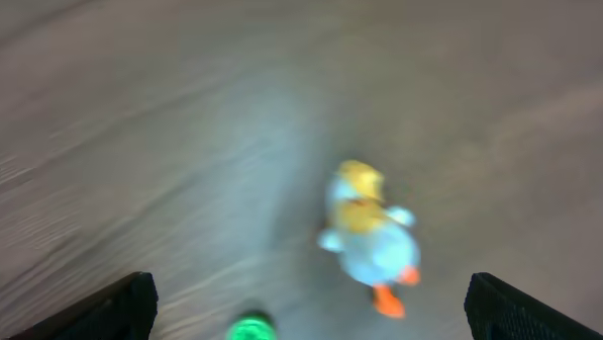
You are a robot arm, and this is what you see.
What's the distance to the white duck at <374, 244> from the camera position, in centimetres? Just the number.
32.1
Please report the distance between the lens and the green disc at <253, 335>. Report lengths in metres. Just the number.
0.367
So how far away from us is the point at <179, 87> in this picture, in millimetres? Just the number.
402
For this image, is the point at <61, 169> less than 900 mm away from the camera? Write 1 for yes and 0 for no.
1
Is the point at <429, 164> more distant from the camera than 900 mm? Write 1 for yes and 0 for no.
0
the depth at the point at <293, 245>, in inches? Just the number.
15.6
